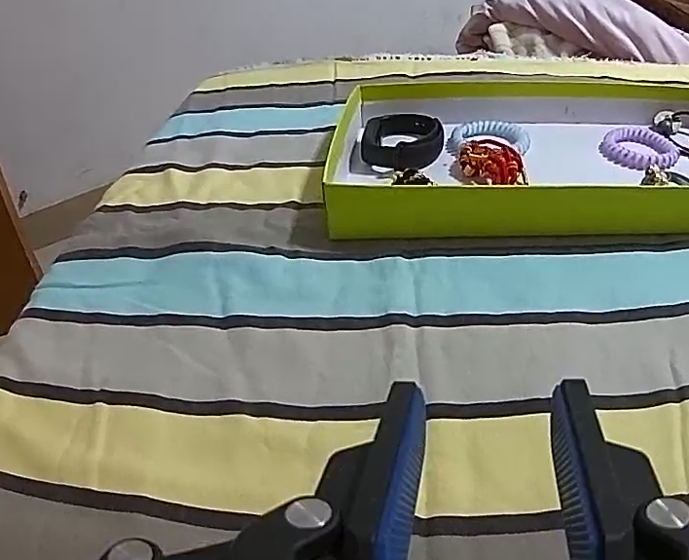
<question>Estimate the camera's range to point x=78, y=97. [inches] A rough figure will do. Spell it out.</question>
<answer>forty-eight inches</answer>
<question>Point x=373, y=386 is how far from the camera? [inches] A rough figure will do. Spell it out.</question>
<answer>ten inches</answer>
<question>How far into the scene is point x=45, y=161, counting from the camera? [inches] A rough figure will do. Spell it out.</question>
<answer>fifty inches</answer>
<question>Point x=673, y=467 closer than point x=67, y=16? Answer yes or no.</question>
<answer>yes</answer>
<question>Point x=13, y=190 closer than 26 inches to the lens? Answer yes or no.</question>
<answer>no</answer>
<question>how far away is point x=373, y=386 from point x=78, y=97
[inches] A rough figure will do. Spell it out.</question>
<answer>forty-nine inches</answer>
